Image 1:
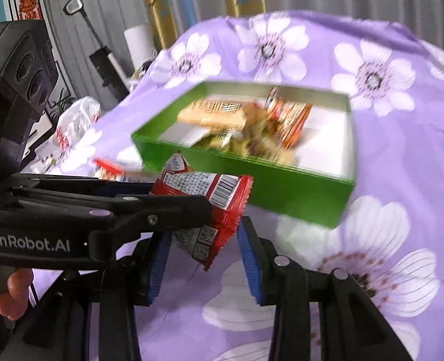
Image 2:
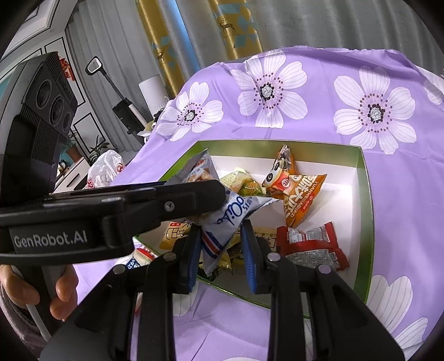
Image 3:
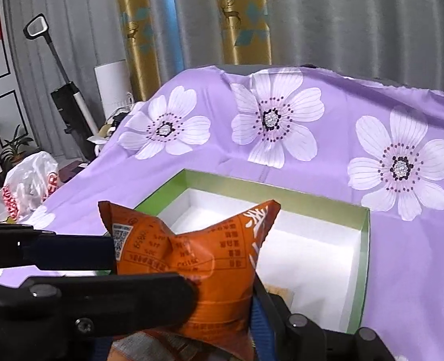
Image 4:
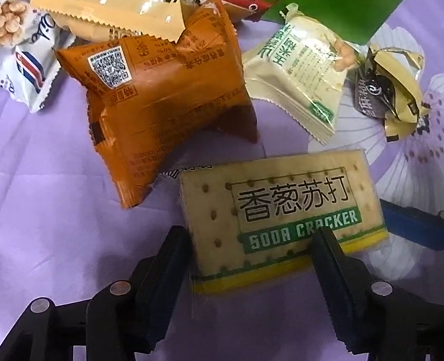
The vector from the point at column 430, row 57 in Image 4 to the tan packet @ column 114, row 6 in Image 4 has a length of thirty-three centimetres.
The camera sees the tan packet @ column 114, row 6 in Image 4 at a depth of ten centimetres.
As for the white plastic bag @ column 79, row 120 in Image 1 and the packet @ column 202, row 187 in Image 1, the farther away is the white plastic bag.
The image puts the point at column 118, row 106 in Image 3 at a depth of one hundred nine centimetres.
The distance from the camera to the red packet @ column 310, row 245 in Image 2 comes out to fourteen centimetres.
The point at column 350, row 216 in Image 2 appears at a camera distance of seventeen centimetres.
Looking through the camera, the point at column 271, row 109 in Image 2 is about forty-three centimetres away.
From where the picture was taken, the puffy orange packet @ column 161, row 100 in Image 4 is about ten centimetres away.
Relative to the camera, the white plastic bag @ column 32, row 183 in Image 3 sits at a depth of sixty-seven centimetres.
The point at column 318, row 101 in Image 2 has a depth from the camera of thirty-four centimetres.
